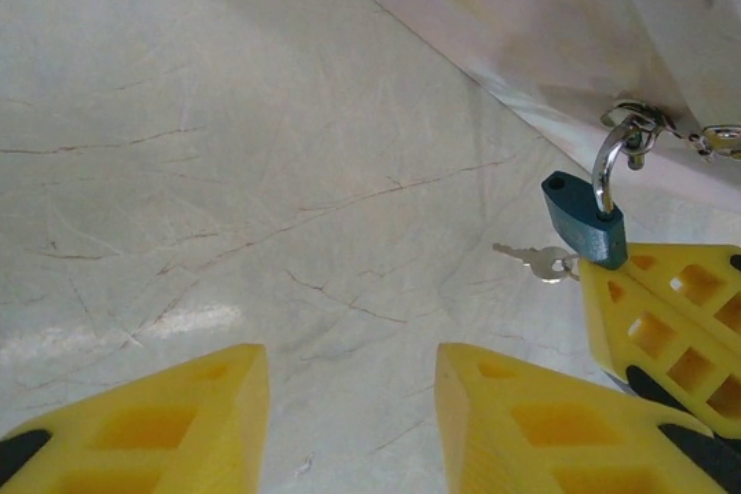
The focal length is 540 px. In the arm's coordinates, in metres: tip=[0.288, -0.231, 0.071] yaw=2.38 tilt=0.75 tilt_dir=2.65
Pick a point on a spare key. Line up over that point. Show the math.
Spare key: pixel (537, 259)
Spot straight below the gripper: (204, 269)
Error right in the picture ≈ 0.147 m
Error up in the picture ≈ -0.041 m
Picture right, in the arm's axes = (cos(yaw), sin(yaw)) = (cos(2.38), sin(2.38)) = (-0.724, 0.690)
Picture up, in the arm's axes = (-sin(yaw), cos(yaw)) = (-0.690, -0.724)
Move = error right × picture right + error up × picture up = 0.147 × (-0.724, 0.690) + (-0.041) × (-0.690, -0.724) = (-0.078, 0.131) m
New position = tip + move = (0.288, -0.231) + (-0.078, 0.131) = (0.210, -0.100) m
Distance to move = √((-0.078)² + 0.131²) = 0.152 m
Lined up already (within 0.02 m)? 0.152 ≥ 0.02, so no
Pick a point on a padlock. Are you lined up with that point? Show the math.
Padlock: pixel (586, 222)
Spot straight below the gripper: (204, 269)
Error right in the picture ≈ 0.088 m
Error up in the picture ≈ 0.004 m
Picture right, in the arm's axes = (cos(yaw), sin(yaw)) = (cos(2.38), sin(2.38)) = (-0.724, 0.690)
Picture up, in the arm's axes = (-sin(yaw), cos(yaw)) = (-0.690, -0.724)
Move = error right × picture right + error up × picture up = 0.088 × (-0.724, 0.690) + 0.004 × (-0.690, -0.724) = (-0.066, 0.058) m
New position = tip + move = (0.288, -0.231) + (-0.066, 0.058) = (0.222, -0.173) m
Distance to move = √((-0.066)² + 0.058²) = 0.088 m
Lined up (within 0.02 m)? 0.088 ≥ 0.02, so no
